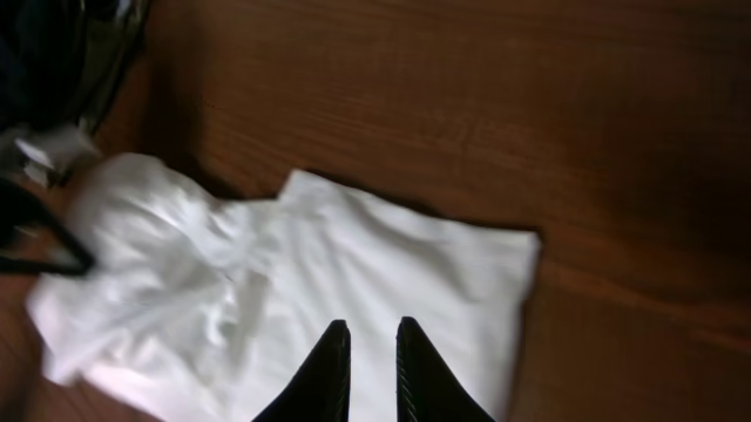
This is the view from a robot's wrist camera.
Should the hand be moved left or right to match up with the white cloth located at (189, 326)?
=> left
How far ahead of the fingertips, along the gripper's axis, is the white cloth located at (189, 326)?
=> 19.4 centimetres
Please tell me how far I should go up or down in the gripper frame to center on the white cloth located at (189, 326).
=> down: 16.7 centimetres
